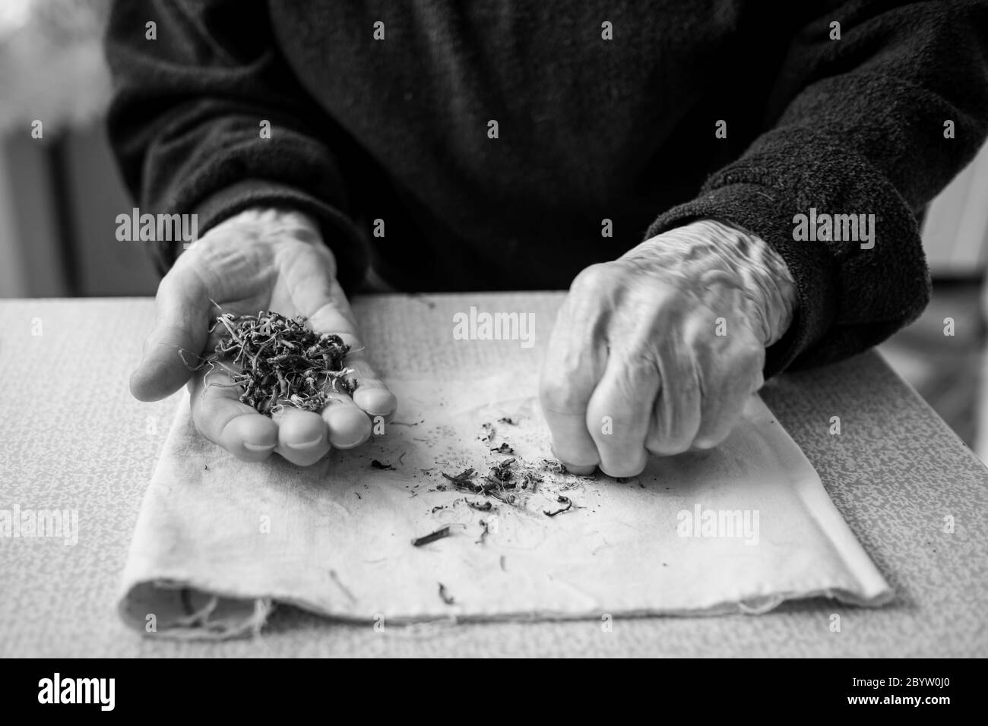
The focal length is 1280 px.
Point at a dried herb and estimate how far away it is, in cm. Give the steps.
Position in the image: (280, 361)
Opposite edges: (210, 331), (354, 386)
Apparent size = sqrt((354 - 210)^2 + (386 - 331)^2) = 154 px
True size: about 7.9 cm
Distance = focal length * true size / apparent size = 1280 * 7.9 / 154 = 65.7 cm
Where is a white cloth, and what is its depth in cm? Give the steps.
Position in the image: (523, 548)
Opposite edges: (137, 531), (843, 525)
Apparent size = sqrt((843 - 137)^2 + (531 - 525)^2) = 706 px
True size: about 32.2 cm
Distance = focal length * true size / apparent size = 1280 * 32.2 / 706 = 58.4 cm
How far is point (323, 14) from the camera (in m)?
0.817
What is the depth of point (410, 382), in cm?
71.1
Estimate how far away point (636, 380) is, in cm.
59.8
